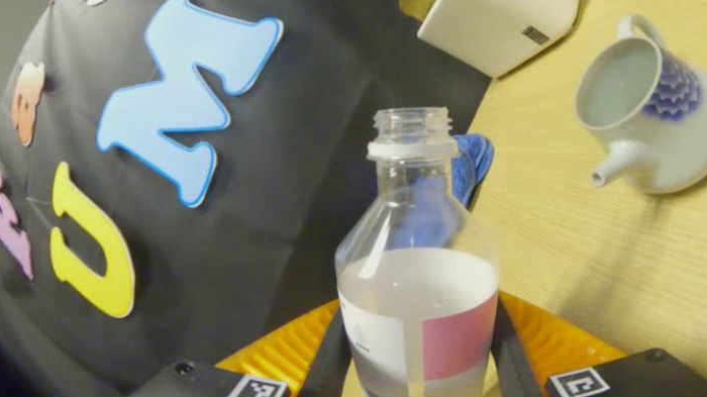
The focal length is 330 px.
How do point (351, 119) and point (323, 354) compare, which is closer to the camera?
point (323, 354)

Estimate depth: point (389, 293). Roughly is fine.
10 centimeters

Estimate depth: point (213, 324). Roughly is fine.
56 centimeters

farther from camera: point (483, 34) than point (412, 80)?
no

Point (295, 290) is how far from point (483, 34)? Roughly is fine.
55 centimeters

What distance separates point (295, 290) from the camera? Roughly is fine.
55 centimeters

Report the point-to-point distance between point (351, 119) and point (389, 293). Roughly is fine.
44 centimeters

